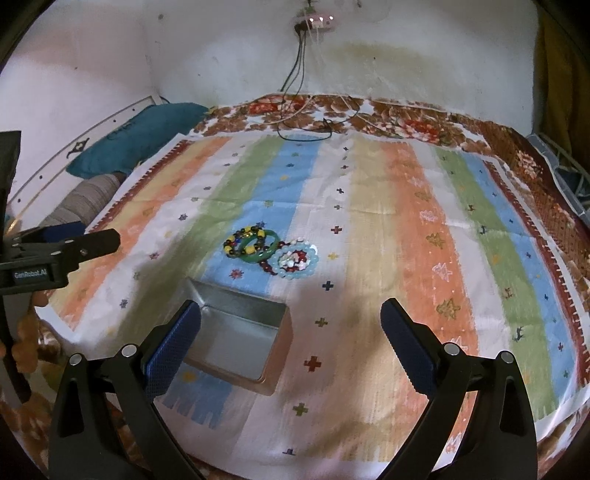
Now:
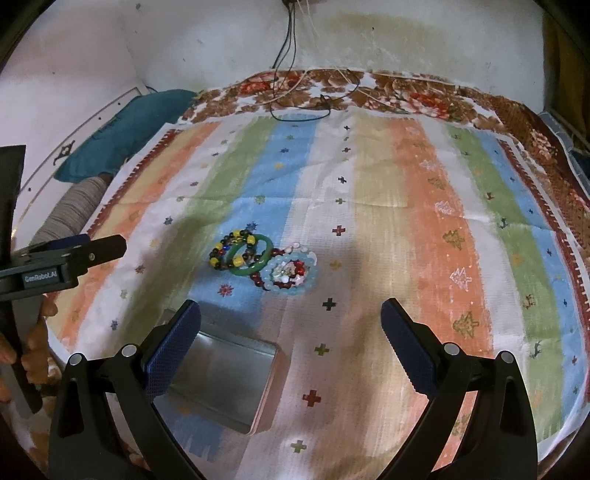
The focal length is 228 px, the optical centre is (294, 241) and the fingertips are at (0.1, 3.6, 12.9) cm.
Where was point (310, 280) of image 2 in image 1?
[311, 266]
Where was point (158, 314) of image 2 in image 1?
[171, 294]
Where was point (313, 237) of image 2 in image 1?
[314, 234]
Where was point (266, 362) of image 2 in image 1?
[271, 333]
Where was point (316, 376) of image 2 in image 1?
[316, 344]
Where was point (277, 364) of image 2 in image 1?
[281, 334]
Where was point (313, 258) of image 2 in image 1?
[314, 249]
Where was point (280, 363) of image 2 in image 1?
[284, 334]
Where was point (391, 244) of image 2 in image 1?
[380, 242]
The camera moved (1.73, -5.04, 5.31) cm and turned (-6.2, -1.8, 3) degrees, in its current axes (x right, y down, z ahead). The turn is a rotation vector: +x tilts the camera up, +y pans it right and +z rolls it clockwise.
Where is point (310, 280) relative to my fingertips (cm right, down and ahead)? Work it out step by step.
Same point in image 1: (311, 266)
Lens distortion: small
With the camera's turn undone = (311, 266) rotated by (6.2, 1.8, -3) degrees = (319, 240)
Parallax in y = 240 - 280 = -40 px
Pixels from centre = 240 - 241 = -1 px
Depth = (focal length * move down - pixels from centre * move ahead) / parallax = (228 * (-5.04) - (-1) * 5.31) / (-40) = (-1149.12 - (-5.31)) / (-40) = -1143.81 / (-40) = 28.6 cm
Right of the camera = (x - centre x) * depth / focal length = (310 - 294) * 28.6 / 228 = 2.0 cm
Down from the camera = (y - centre y) * depth / focal length = (280 - 241) * 28.6 / 228 = 4.9 cm
Offset = (right, down, depth) - fingertips = (2.0, 4.9, 28.6) - (0.1, 3.6, 12.9) = (1.9, 1.3, 15.7) cm
Would the fingertips close on that exact spot? no
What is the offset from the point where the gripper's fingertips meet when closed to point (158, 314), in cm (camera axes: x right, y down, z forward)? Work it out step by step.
Same point in image 1: (171, 294)
Lens distortion: too large to triangulate
Estimated depth: about 27.9 cm
Right of the camera: about -20.0 cm
Down from the camera: about 10.8 cm
Offset = (right, down, depth) - fingertips = (-20.0, 10.8, 27.9) - (0.1, 3.6, 12.9) = (-20.1, 7.2, 15.0) cm
Would the fingertips close on that exact spot? no
